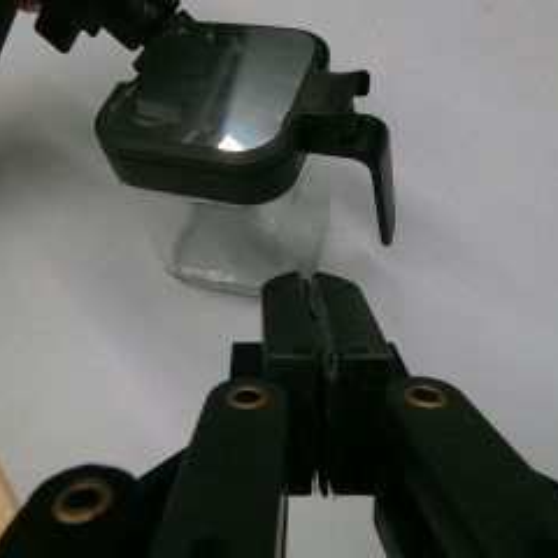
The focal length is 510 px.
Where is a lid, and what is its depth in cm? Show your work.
Position in the image: (233, 105)
Edges: (119, 86), (386, 146)
Span in pixels = √((386 - 119)² + (146 - 86)²) = 274 px
Physical span ≈ 10.0 cm
Depth = focal length · physical span / span in pixels = 510 · 10.0 / 274 = 18.6 cm
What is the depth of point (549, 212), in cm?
23.8
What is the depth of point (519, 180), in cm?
25.1
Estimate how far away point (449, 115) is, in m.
0.282
